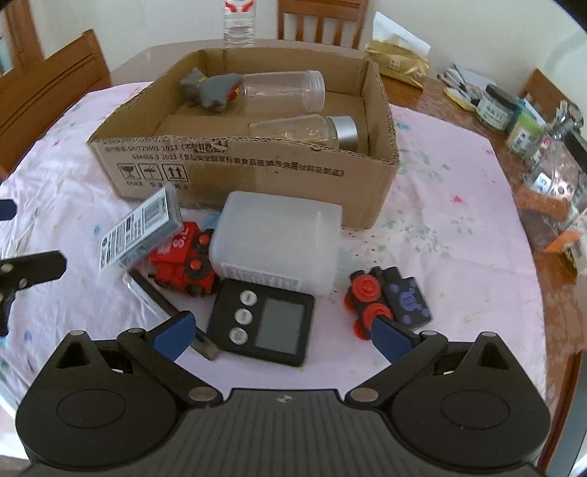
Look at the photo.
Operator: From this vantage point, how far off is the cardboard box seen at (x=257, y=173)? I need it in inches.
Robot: Around 7.3 inches
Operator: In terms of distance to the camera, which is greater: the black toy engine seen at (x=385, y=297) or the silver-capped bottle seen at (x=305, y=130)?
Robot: The silver-capped bottle
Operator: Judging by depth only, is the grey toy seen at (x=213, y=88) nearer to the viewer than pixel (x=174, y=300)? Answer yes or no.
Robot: No
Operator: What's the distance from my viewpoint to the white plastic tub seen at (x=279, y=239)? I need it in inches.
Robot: Around 6.9 inches
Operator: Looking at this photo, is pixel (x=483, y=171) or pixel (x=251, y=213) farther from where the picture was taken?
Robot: Pixel (x=483, y=171)
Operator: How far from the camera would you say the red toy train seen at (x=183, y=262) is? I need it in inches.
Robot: Around 7.0 inches
